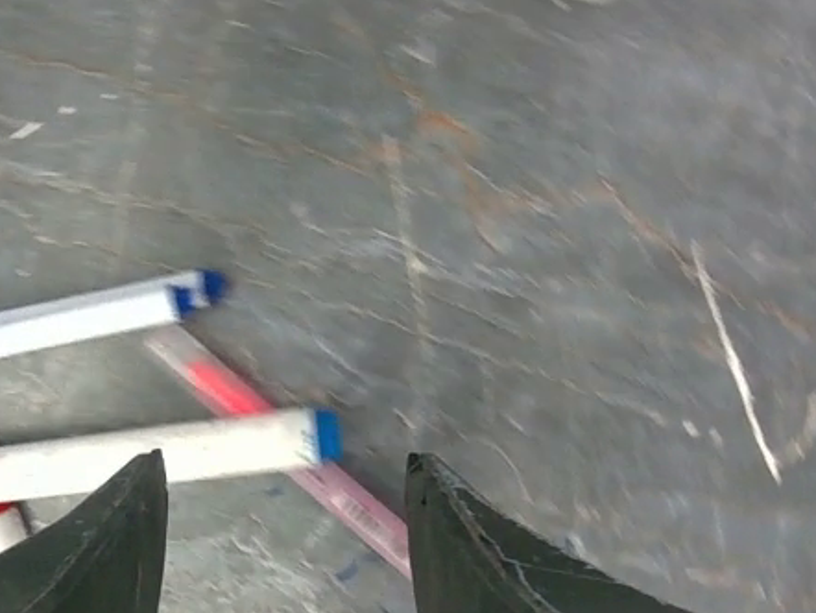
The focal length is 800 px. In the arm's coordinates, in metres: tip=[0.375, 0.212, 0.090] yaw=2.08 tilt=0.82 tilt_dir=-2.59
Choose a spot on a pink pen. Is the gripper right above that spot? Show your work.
Pink pen: at (226, 394)
Spot straight below the gripper: (299, 431)
Gap right in the image ≈ -0.022 m
Gap up in the image ≈ 0.008 m
Image right, in the arm's axes = (cos(yaw), sin(yaw)) = (cos(2.08), sin(2.08)) = (-0.487, 0.873)
Image up, in the arm's axes = (-sin(yaw), cos(yaw)) = (-0.873, -0.487)
Move = gap right × image right + gap up × image up = -0.022 × (-0.487, 0.873) + 0.008 × (-0.873, -0.487) = (0.004, -0.023) m
New position = tip + move = (0.375, 0.212) + (0.004, -0.023) = (0.379, 0.189) m
Distance to move = √(0.004² + (-0.023)²) = 0.023 m
Lined up (within 0.02 m)? 0.023 ≥ 0.02, so no
